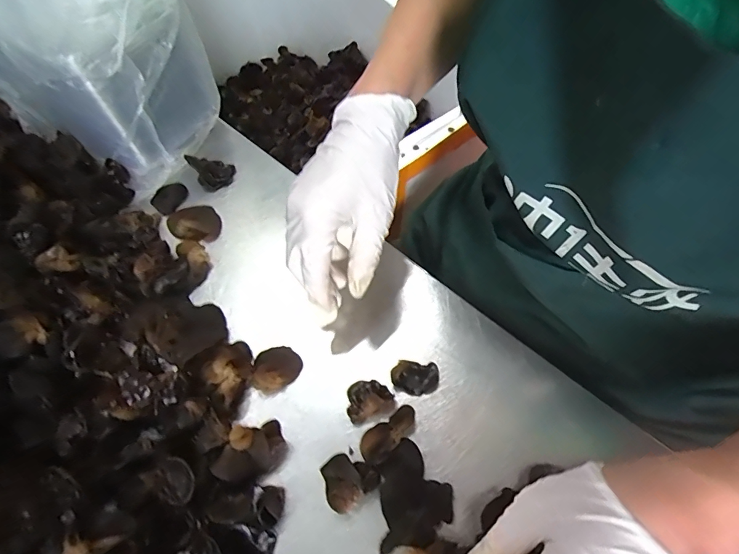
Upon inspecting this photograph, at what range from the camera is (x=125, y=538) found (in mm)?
237

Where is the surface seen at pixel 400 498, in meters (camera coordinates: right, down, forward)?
(0.020, 0.145, 0.275)

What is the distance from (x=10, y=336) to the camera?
28.6cm

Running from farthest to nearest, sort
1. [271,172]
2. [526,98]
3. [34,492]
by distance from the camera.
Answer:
[271,172] > [34,492] > [526,98]

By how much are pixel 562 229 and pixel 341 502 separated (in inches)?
8.86

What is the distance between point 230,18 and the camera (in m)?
0.77

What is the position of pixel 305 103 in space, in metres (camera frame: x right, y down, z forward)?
(-0.113, -0.307, 0.748)

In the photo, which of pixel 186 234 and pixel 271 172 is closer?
pixel 186 234

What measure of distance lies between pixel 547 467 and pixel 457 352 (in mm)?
100

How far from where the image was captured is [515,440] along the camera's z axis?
0.30m

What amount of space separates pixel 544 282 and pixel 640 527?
0.526ft

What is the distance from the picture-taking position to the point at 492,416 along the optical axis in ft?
1.03

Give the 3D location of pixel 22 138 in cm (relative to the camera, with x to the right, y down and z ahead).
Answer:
(-28.9, -11.5, 35.2)

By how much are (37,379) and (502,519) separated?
1.006 feet

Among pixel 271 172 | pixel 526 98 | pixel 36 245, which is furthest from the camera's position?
pixel 271 172

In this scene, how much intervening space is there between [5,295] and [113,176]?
13.8 centimetres

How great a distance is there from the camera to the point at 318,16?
0.91m

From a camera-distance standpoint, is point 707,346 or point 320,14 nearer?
point 707,346

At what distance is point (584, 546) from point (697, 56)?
204 millimetres

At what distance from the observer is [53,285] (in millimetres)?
322

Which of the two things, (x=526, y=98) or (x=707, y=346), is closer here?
(x=526, y=98)

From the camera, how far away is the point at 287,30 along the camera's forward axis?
88.4cm

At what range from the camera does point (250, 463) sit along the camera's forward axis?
0.29m
